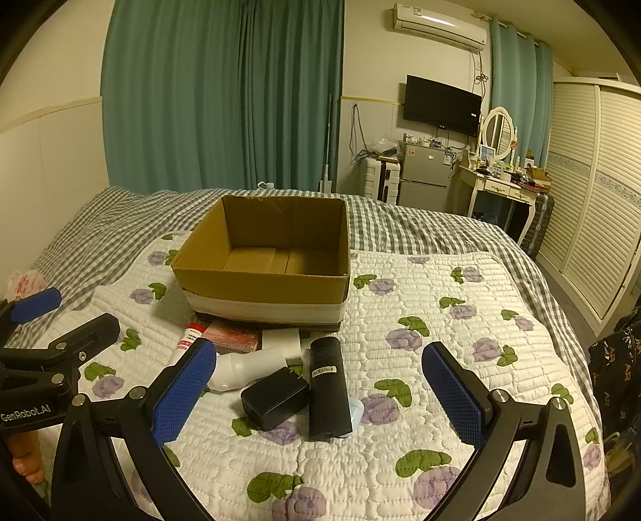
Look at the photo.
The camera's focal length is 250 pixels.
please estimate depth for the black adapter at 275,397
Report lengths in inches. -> Looking through the camera, the black adapter at 275,397 is about 9 inches away.
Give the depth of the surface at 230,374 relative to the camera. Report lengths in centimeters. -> The z-distance from the camera to the surface at 230,374 is 25 centimeters.
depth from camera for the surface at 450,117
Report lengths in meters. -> The range from the camera to the surface at 450,117 is 1.68 meters.
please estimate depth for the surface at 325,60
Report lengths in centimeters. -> The distance from the camera to the surface at 325,60 is 165 centimeters.
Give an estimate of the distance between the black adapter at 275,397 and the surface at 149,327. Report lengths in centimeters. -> Between the black adapter at 275,397 and the surface at 149,327, the distance is 22 centimeters.
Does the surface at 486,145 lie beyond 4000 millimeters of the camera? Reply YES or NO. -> NO
